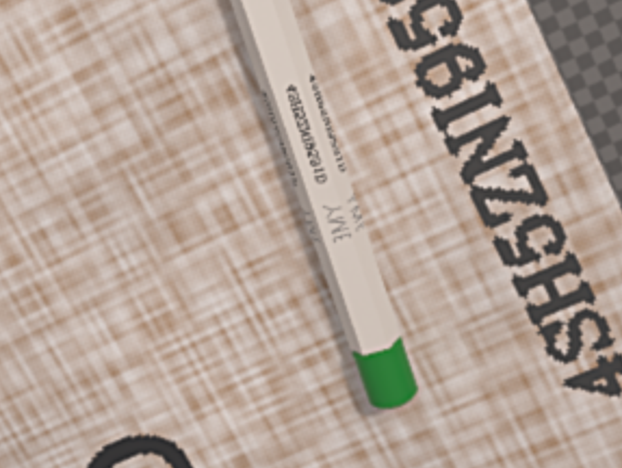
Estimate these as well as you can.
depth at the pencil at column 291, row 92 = 19.4 centimetres
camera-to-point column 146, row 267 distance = 21.7 centimetres
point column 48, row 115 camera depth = 20.7 centimetres
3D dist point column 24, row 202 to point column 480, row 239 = 9.3 centimetres
